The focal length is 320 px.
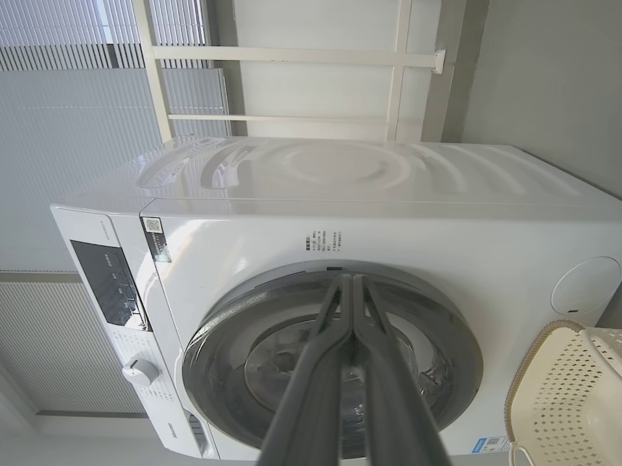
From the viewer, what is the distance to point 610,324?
0.43 metres

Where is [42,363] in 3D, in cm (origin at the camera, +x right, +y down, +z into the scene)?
(-144.0, 70.2, 177.5)

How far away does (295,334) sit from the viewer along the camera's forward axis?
0.47 m

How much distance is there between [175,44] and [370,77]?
619 millimetres

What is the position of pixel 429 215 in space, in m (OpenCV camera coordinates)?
(0.146, -0.022, 0.373)

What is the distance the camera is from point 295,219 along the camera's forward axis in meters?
0.38

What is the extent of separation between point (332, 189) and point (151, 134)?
949 millimetres

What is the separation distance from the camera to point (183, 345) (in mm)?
514

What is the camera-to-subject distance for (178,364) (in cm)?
54.3

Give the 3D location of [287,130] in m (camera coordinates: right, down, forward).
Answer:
(-0.077, -0.356, 1.100)

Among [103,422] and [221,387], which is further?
[103,422]

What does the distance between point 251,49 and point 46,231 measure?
116.5cm

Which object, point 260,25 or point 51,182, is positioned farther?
point 51,182

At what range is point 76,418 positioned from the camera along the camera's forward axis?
1.97 metres

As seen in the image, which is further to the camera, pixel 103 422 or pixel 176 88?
pixel 103 422

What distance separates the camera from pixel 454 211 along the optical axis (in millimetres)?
380

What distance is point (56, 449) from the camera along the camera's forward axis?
5.991 ft

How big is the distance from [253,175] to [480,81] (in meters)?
0.73

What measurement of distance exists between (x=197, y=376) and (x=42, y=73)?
46.72 inches

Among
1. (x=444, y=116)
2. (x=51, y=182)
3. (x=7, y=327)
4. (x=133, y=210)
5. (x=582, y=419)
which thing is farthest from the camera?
(x=7, y=327)

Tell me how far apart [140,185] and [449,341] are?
1.581 ft

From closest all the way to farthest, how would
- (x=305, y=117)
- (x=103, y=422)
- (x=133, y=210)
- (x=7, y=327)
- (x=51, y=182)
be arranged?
(x=133, y=210)
(x=305, y=117)
(x=51, y=182)
(x=7, y=327)
(x=103, y=422)

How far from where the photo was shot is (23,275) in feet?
4.91
